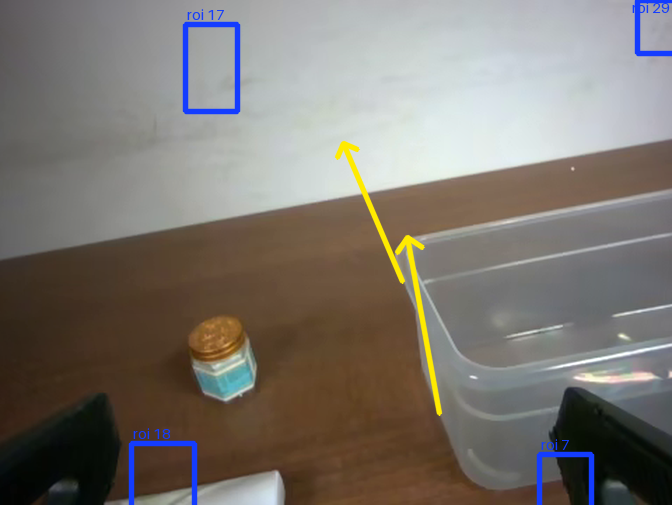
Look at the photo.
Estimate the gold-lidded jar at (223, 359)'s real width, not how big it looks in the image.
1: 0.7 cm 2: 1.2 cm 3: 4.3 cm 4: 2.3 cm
3

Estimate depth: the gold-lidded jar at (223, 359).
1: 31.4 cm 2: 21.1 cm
1

